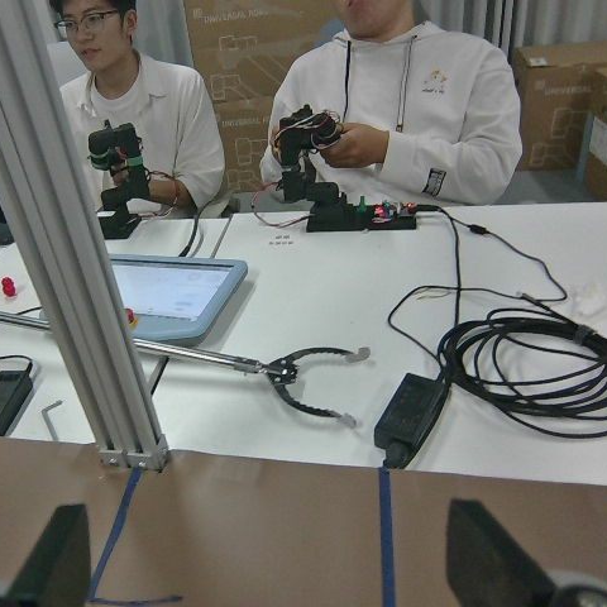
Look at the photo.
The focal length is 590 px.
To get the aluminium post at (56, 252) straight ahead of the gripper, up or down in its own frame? It's up.
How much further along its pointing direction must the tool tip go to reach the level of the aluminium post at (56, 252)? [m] 0.294 metres or so.
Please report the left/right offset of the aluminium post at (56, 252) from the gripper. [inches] That's 5.4 inches left.
